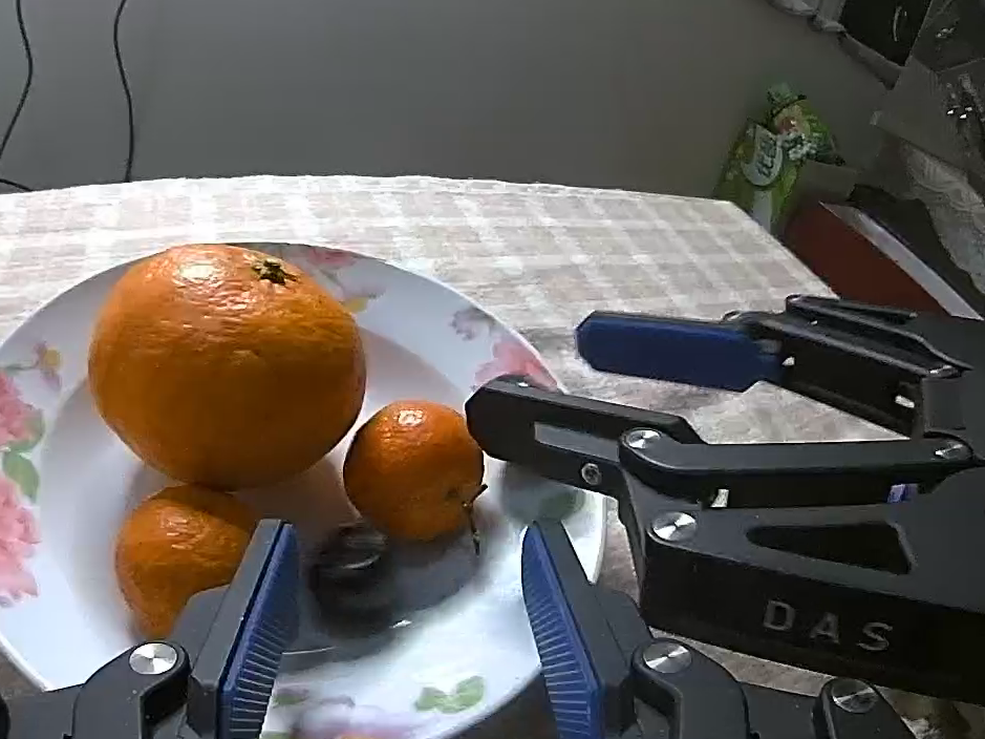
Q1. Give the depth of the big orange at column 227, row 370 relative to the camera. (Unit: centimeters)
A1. Around 13.5 cm

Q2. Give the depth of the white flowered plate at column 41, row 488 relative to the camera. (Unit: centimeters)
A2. Around 14.8 cm

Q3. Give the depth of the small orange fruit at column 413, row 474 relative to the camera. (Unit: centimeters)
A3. Around 15.8 cm

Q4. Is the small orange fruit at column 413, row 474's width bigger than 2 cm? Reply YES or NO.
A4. YES

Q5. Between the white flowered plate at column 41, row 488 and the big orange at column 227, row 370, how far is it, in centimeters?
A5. Around 6.7 cm

